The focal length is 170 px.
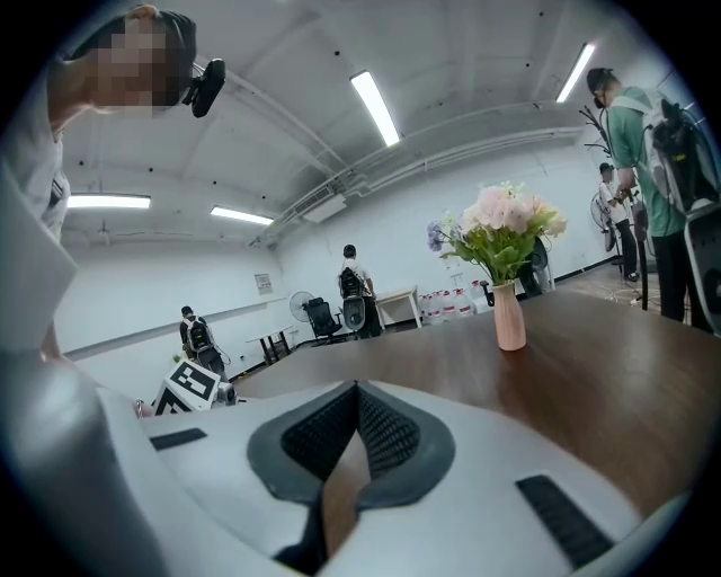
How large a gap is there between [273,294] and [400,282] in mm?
3146

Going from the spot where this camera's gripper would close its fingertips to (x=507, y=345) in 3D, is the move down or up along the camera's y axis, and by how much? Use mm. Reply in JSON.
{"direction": "down", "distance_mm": 42}

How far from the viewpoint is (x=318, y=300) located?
354.7 cm

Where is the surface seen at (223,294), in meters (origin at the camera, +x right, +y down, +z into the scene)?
(-2.825, -0.012, 2.965)

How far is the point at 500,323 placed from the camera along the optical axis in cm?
26.8

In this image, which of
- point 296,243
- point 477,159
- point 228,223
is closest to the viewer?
point 477,159

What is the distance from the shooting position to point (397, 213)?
3058 millimetres

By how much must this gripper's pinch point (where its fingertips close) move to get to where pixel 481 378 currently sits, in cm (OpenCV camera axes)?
(21.1, 8.7, 12.9)

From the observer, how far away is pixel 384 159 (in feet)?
8.442

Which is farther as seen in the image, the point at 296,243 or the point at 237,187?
the point at 296,243

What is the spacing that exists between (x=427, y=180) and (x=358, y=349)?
338.7cm

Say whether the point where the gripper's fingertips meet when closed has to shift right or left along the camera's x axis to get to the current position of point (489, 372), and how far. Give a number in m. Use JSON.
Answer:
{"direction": "right", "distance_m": 0.230}

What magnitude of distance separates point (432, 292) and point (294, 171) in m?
3.328

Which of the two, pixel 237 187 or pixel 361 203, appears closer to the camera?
pixel 237 187

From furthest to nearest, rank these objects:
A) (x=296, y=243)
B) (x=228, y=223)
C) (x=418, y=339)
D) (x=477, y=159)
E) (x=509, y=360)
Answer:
(x=296, y=243), (x=228, y=223), (x=477, y=159), (x=418, y=339), (x=509, y=360)

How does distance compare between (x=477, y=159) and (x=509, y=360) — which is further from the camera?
(x=477, y=159)

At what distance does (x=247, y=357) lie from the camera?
313.8 centimetres

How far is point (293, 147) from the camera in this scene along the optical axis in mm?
1878

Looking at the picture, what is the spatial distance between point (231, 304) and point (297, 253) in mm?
1988

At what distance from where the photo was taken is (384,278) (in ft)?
11.043

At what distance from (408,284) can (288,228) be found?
3212 millimetres

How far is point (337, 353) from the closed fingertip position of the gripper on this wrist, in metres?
0.580

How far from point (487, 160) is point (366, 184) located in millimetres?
2317

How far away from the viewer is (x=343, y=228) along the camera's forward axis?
3.556 m

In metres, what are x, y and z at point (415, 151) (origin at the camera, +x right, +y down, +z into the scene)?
(1.042, -2.753, 2.615)

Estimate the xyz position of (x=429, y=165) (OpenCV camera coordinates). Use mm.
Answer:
(1176, -2218, 2375)

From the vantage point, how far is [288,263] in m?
4.285
